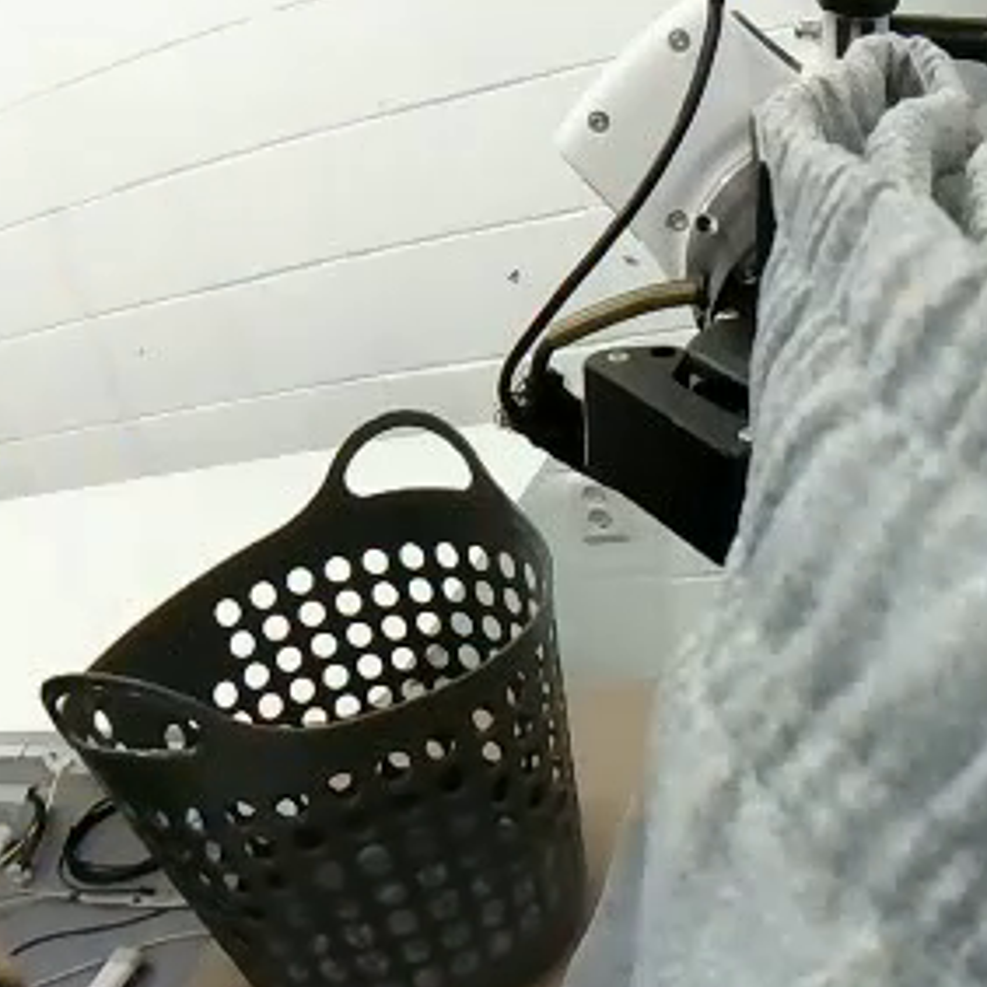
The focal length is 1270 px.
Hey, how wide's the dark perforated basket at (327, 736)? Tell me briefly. Probably around 202mm.
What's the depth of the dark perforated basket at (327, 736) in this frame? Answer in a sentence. The depth is 482mm.
